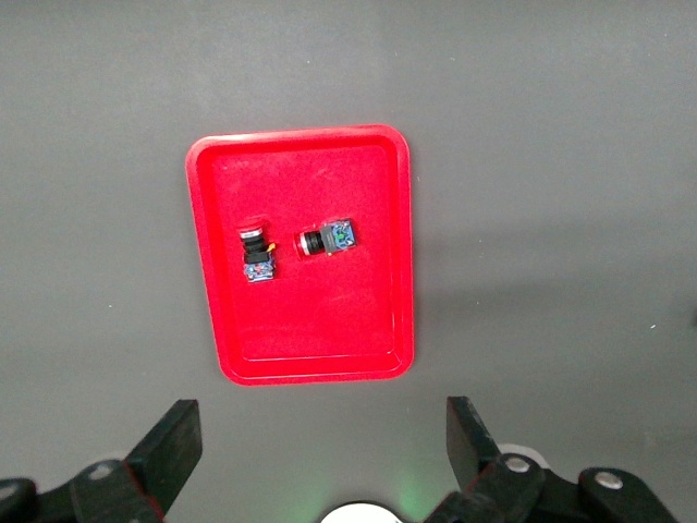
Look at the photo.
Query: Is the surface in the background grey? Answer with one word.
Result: Yes
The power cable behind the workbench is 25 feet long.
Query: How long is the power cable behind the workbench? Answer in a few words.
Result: 25 feet
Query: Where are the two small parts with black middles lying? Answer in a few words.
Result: in the red tray
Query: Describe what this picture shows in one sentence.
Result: Two small button-like components lie in a red tray on a grey surface, with black gripper fingers visible at the bottom edge.
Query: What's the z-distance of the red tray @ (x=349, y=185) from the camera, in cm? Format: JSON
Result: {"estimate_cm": 53.1}
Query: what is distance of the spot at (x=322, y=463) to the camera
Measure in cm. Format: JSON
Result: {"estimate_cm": 65.4}
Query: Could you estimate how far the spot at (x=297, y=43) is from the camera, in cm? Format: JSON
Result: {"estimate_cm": 48.4}
